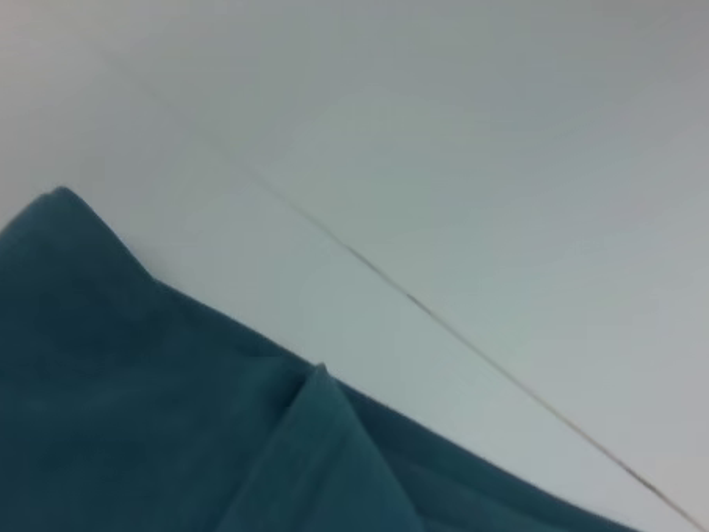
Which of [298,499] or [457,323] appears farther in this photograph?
[457,323]

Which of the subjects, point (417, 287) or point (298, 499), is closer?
point (298, 499)

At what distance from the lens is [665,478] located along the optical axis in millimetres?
366

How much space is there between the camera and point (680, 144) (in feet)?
1.686

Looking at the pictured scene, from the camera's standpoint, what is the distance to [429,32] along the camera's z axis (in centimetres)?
51.2

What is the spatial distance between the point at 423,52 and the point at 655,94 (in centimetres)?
13.9

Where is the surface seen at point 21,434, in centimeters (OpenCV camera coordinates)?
(-10.1, 5.1, 28.6)

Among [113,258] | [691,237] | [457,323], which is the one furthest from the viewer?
[691,237]

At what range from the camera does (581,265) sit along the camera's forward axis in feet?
1.408

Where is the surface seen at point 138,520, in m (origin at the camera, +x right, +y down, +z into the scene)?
(-0.064, 0.075, 0.279)

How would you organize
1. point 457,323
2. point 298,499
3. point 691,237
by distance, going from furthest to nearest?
1. point 691,237
2. point 457,323
3. point 298,499

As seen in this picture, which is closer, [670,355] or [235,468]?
[235,468]

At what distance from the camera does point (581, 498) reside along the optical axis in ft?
1.139

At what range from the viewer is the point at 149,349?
31.9cm

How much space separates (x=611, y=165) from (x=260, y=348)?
0.235 m

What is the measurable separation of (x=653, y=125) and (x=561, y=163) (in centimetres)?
7.9

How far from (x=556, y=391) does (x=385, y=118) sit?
158 mm

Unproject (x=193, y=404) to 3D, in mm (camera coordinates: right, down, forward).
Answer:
(-53, 46, 310)

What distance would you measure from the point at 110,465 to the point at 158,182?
13.5 centimetres

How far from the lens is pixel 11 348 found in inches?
11.80

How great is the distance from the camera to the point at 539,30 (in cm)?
54.5

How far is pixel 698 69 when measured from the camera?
570 mm

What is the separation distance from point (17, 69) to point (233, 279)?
0.442 ft
